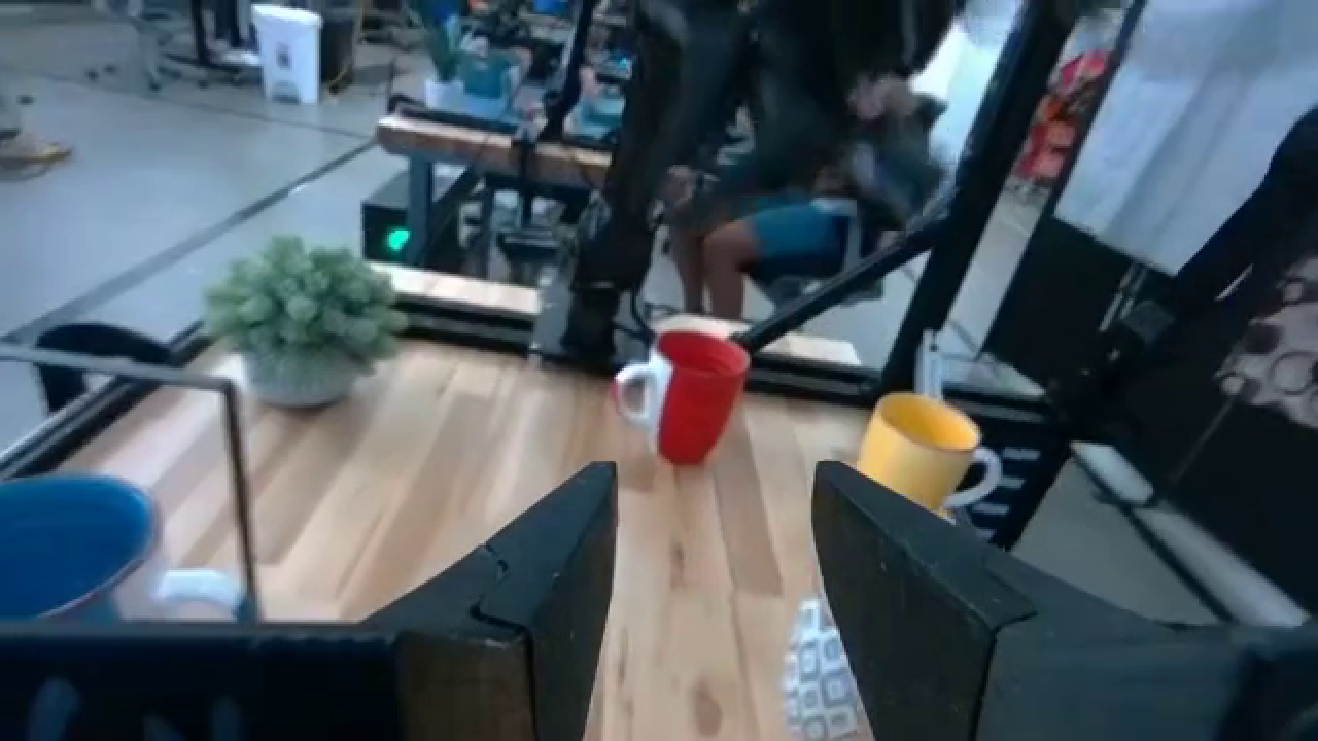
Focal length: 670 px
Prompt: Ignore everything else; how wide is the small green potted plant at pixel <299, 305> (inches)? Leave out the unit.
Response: 4.9

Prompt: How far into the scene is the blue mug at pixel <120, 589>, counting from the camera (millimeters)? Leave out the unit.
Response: 248

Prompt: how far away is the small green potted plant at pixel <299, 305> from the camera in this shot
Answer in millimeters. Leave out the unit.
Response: 515

